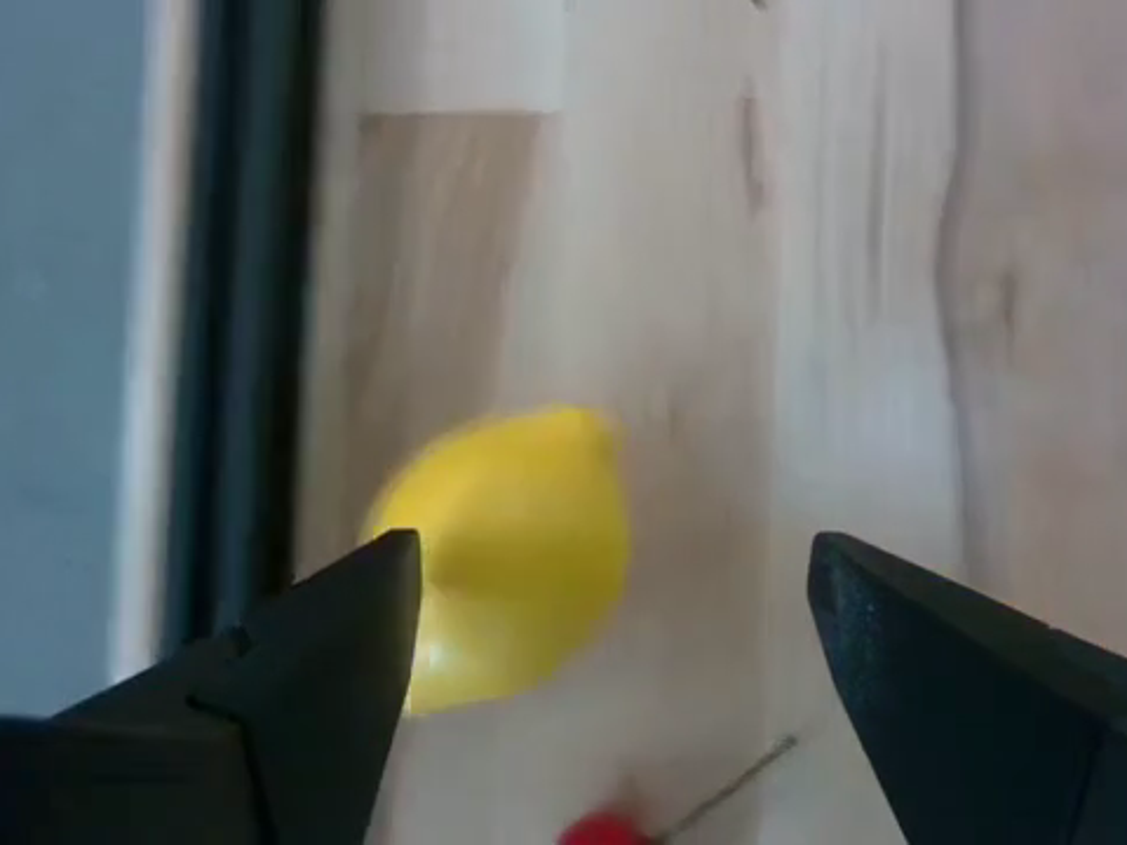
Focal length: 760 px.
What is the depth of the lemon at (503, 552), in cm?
14.0
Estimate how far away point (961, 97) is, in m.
0.15
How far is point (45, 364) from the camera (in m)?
0.17
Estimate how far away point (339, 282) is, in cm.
16.3
